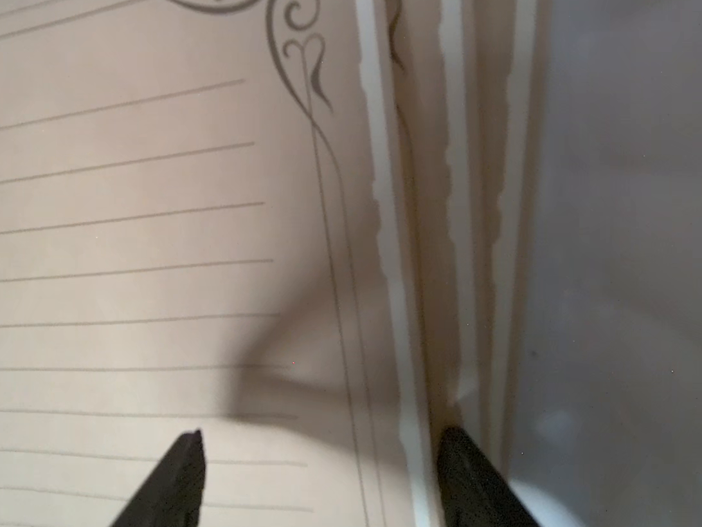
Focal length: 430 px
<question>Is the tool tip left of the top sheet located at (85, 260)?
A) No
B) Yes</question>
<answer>A)</answer>
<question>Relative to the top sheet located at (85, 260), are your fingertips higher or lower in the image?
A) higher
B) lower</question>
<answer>B)</answer>
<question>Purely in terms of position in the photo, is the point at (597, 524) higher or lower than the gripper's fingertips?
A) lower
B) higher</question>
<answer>A)</answer>
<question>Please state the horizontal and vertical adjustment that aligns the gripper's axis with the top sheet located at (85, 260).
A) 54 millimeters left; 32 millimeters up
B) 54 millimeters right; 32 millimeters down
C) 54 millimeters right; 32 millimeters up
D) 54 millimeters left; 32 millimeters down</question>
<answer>A)</answer>
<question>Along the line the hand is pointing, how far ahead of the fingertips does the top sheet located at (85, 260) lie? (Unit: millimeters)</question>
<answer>24 millimeters</answer>
